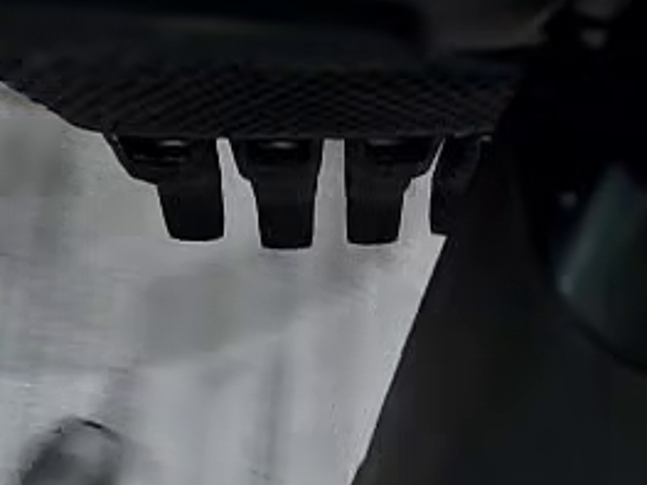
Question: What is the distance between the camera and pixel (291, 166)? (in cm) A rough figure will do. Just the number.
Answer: 13

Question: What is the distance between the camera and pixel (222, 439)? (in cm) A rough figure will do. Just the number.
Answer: 62

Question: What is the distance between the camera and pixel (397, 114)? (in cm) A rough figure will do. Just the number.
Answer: 8

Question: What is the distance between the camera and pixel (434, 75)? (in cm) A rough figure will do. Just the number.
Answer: 7

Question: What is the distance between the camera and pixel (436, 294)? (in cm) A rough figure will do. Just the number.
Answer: 6

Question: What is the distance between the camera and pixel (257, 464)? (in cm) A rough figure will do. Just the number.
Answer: 62

